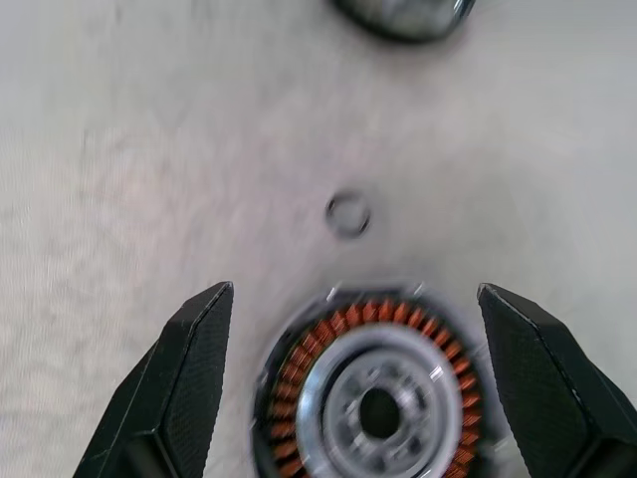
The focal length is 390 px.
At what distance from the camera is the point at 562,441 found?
0.067m

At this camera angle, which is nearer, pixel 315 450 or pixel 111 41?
pixel 315 450

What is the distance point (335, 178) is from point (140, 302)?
94mm

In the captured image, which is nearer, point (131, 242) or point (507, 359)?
point (507, 359)

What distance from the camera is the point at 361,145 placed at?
18.4 centimetres

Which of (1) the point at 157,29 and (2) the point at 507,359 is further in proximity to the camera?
(1) the point at 157,29

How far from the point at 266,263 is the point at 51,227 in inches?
3.13

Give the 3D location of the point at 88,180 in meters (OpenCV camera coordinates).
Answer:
(-0.086, -0.021, 0.150)

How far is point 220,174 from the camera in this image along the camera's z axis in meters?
0.164

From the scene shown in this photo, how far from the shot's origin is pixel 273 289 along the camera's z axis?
15.0 cm

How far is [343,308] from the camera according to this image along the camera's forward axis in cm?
14.6

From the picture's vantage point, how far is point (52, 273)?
0.139m

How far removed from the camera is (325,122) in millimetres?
184

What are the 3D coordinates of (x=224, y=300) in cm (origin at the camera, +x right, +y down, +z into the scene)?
(-2.2, 1.6, 9.7)

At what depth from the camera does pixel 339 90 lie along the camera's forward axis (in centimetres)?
19.0

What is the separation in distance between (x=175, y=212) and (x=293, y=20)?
113 millimetres

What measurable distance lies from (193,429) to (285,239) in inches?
3.80
